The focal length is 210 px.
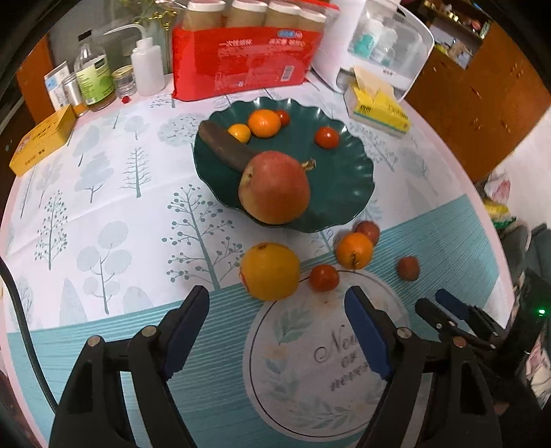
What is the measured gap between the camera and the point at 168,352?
0.064 metres

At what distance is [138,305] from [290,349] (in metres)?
0.156

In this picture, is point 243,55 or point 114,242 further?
point 243,55

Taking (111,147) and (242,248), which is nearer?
(242,248)

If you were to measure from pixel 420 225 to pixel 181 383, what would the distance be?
0.379m

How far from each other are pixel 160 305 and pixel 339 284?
0.611 feet

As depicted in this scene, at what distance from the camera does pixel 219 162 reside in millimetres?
235

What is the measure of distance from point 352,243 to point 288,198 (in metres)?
0.081

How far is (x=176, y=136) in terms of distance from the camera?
0.267 metres

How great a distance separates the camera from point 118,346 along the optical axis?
6.1cm

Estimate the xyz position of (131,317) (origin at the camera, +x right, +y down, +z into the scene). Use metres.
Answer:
(-0.143, 0.083, 0.164)

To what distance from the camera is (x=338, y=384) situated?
17.2cm

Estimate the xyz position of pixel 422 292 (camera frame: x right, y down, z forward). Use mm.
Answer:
(203, 81, 231)

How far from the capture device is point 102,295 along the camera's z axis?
0.537 feet

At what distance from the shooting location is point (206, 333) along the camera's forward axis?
175mm

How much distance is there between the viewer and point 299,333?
190mm

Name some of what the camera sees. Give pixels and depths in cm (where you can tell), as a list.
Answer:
- white appliance (379, 45)
- tangerine (355, 251): 19.9 cm
- yellow tissue pack (379, 107): 32.4 cm
- red-yellow mango (274, 188): 17.1 cm
- yellow box (41, 138)
- small tomato (324, 277): 19.5 cm

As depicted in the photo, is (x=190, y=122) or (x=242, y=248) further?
(x=190, y=122)
